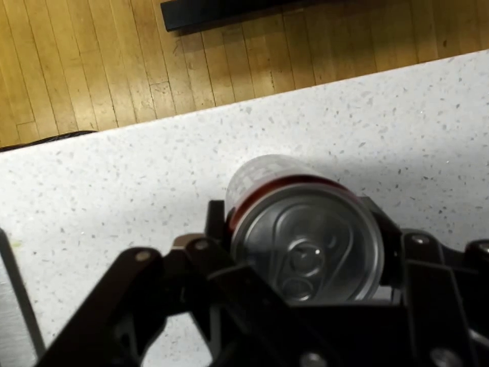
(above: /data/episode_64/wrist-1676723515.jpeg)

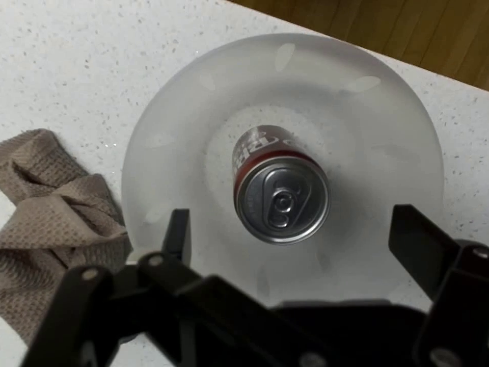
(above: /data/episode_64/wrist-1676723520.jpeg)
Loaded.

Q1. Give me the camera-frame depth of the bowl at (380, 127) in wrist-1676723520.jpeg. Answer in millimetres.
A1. Maybe 276 mm.

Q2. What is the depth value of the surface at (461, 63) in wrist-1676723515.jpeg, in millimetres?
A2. Estimated at 233 mm.

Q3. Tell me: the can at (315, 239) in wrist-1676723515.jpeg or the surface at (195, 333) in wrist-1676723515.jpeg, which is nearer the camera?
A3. The can at (315, 239) in wrist-1676723515.jpeg sits closer.

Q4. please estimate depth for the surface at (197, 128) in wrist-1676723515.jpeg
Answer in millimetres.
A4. It's 230 mm away.

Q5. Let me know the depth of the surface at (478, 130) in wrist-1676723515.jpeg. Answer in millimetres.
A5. The camera is 240 mm from the surface at (478, 130) in wrist-1676723515.jpeg.

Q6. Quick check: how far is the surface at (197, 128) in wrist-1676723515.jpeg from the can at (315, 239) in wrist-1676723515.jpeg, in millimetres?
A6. 120 mm

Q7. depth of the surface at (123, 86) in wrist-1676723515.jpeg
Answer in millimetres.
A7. I'd say 1035 mm.

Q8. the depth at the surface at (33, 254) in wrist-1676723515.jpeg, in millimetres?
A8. I'd say 233 mm.

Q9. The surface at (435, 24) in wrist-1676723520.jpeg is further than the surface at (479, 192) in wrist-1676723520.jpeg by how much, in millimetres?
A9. I'd say 720 mm.

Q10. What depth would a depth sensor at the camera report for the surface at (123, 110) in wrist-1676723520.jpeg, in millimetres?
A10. That's 306 mm.

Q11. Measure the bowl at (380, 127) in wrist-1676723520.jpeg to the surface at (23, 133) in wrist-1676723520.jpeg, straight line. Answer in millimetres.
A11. Close to 283 mm.

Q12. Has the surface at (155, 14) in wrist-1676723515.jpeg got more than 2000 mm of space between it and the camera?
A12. No.

